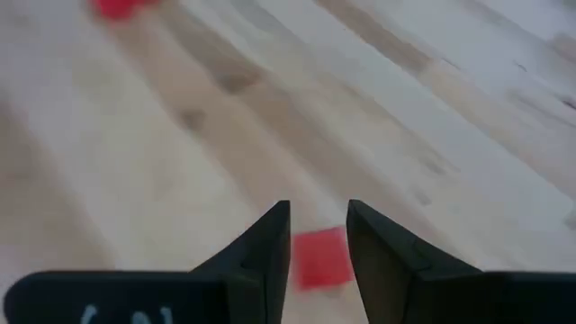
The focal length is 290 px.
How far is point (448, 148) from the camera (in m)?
0.21
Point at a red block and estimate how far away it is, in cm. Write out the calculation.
Pixel: (320, 256)
Edge pixels: (315, 231), (325, 288)
Span in the image = √((325 − 315)² + (288 − 231)²) = 58 px
True span ≈ 3.4 cm
Depth = focal length × true span ÷ span in the image = 290 × 3.4 ÷ 58 = 17.0 cm
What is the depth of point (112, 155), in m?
0.20
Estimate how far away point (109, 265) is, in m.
0.17
